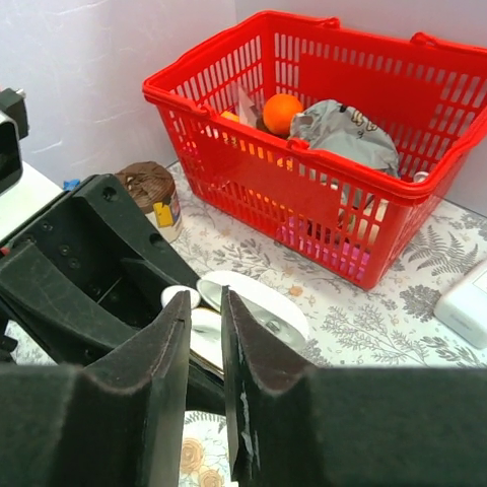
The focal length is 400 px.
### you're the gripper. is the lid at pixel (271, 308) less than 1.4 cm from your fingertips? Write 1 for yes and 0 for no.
0

